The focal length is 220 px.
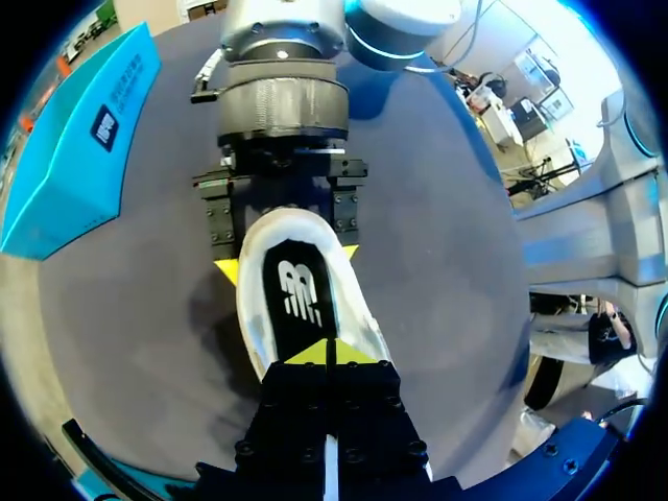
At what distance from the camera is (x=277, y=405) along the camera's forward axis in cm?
6.2

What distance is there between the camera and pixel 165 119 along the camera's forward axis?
0.21 m

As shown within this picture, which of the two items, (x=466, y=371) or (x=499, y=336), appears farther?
(x=499, y=336)

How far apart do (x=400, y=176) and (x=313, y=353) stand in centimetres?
24.8

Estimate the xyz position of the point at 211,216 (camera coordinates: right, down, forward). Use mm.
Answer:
(-92, -30, 149)

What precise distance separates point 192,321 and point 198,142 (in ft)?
0.72

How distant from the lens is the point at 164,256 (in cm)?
19.5

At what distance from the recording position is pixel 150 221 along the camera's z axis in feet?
0.64

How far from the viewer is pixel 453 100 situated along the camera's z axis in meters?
0.33

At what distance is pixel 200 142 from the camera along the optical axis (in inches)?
8.65

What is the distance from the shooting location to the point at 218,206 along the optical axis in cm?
14.9

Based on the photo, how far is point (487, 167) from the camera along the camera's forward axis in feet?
1.05

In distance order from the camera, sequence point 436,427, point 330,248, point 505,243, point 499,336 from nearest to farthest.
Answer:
point 330,248 < point 436,427 < point 499,336 < point 505,243

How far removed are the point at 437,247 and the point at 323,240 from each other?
192mm

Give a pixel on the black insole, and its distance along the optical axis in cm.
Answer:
(295,297), 18.2 cm

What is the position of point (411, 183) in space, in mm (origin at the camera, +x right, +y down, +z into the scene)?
(106, -97, 271)

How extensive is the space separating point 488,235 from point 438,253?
123mm

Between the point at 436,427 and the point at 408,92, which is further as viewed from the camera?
the point at 408,92
